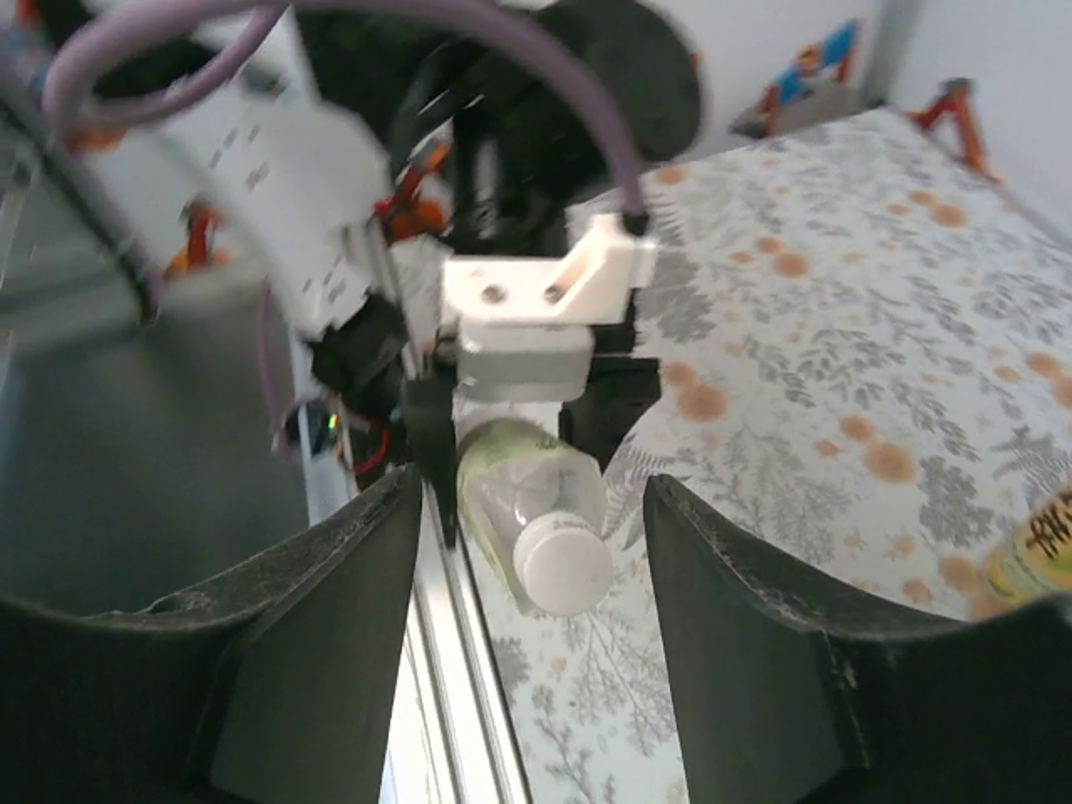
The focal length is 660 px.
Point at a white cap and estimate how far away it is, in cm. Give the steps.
Location: (563, 565)
Edges: (525, 528), (597, 600)
Span in pixels = √((597 − 525)² + (600 − 528)²) = 102 px
Actual span ≈ 3.3 cm
Distance from the camera = focal length × actual span / span in pixels = 660 × 3.3 / 102 = 21.4 cm
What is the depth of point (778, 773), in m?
0.072
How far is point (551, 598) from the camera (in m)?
0.212
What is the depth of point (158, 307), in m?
0.812
